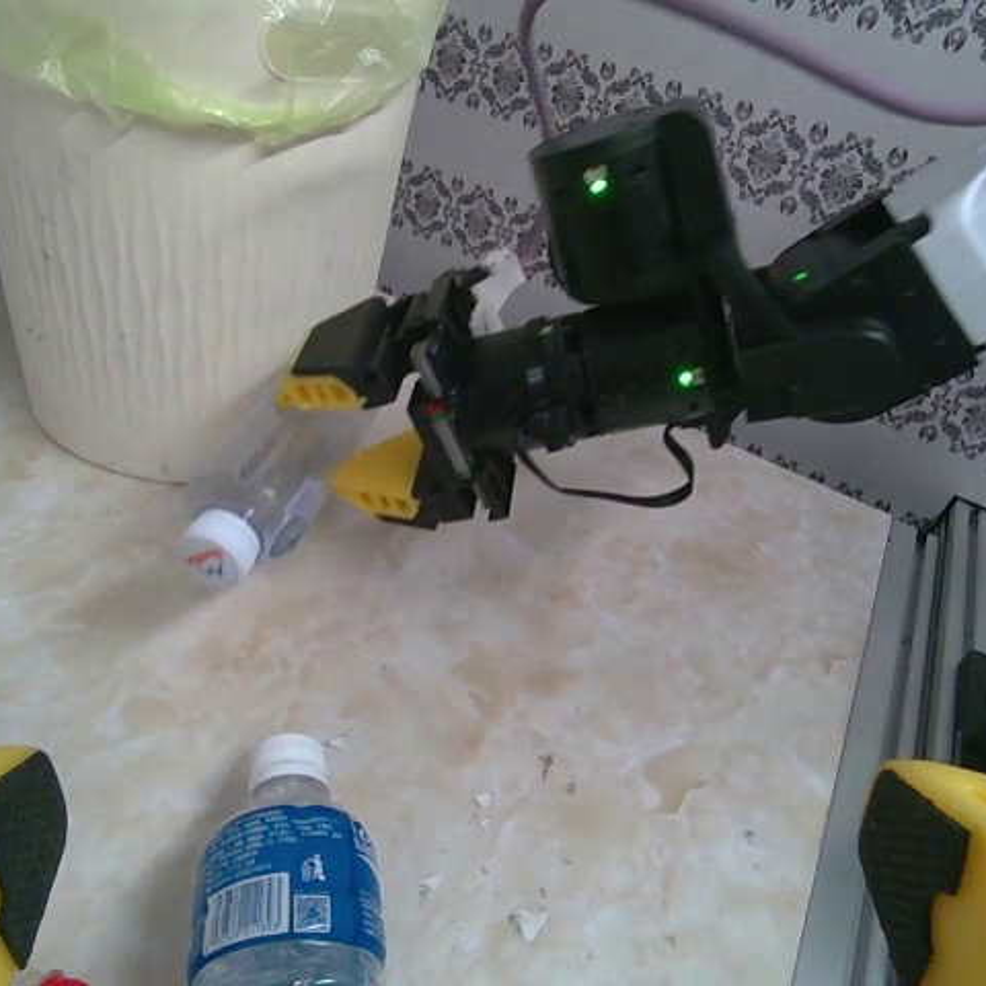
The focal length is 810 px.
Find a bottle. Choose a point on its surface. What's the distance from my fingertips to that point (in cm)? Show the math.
Where the fingertips would meet: pixel (461, 794), depth ≈ 9.4 cm
Bottle: pixel (288, 898), depth ≈ 25.4 cm
Forward = object depth - fingertip depth = 25.4 - 9.4 = 16.0 cm
Right of the fingertips ≈ -5.3 cm
Down from the fingertips ≈ 9.2 cm
Straight-line distance = sqrt(forward^2 + right^2 + down^2) = sqrt(16.0^2 + (-5.3)^2 + 9.2^2) = 19.2 cm
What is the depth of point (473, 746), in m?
0.39
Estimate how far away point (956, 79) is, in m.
0.56
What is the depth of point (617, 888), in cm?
34.5
